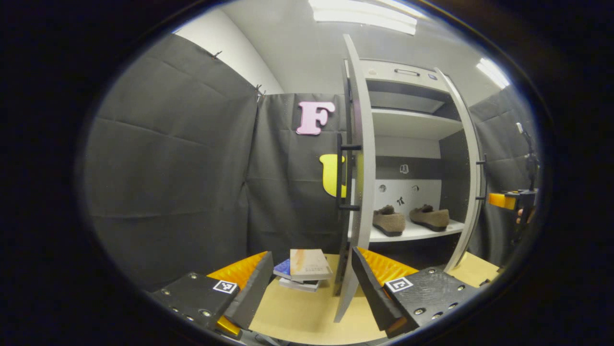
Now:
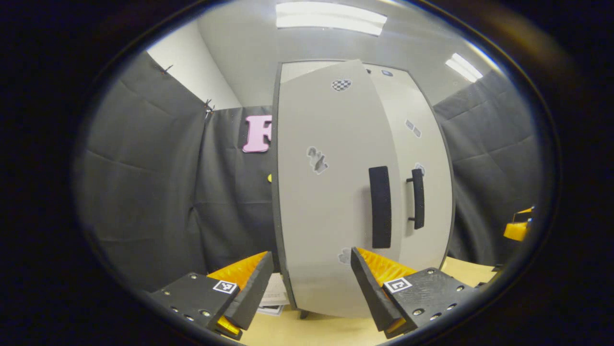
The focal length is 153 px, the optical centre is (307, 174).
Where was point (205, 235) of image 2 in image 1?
[252, 208]
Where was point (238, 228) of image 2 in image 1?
[286, 202]
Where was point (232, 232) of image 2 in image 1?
[280, 205]
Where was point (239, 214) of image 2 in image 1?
[290, 189]
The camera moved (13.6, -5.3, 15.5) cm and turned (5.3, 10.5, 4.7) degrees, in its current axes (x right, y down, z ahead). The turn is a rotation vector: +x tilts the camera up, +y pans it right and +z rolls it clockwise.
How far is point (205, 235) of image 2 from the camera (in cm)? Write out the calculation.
Same point in image 1: (252, 208)
Lens distortion: too large to triangulate
Depth by eye ≈ 84.9 cm
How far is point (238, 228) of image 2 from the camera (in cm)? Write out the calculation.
Same point in image 1: (286, 202)
Lens distortion: too large to triangulate
Depth by eye ≈ 90.7 cm
